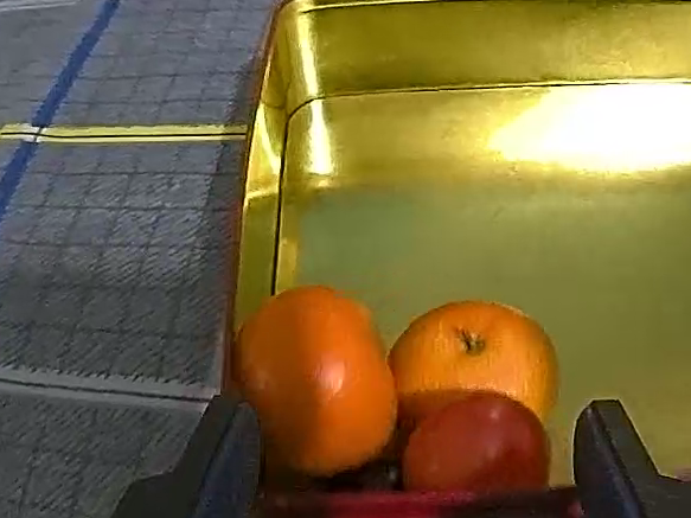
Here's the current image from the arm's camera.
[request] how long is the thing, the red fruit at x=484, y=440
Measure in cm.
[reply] About 2.8 centimeters
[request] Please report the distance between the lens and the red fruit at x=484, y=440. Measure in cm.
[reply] About 13.7 centimeters
